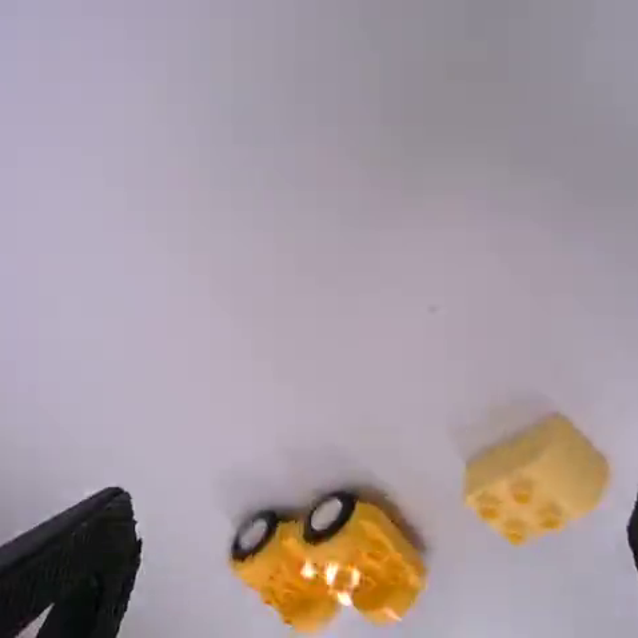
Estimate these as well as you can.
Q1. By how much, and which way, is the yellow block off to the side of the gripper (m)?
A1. Right: 0.056 m.

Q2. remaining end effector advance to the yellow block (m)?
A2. About 0.079 m.

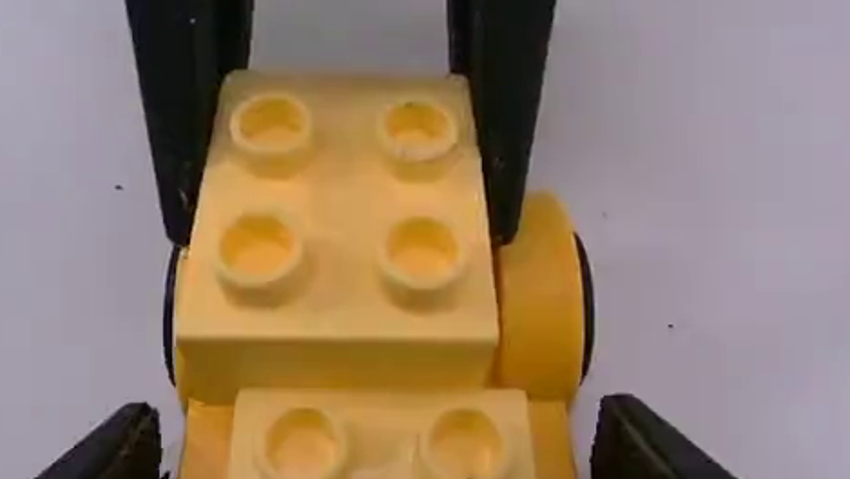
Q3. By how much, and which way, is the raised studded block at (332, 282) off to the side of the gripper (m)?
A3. Left: 0.006 m.

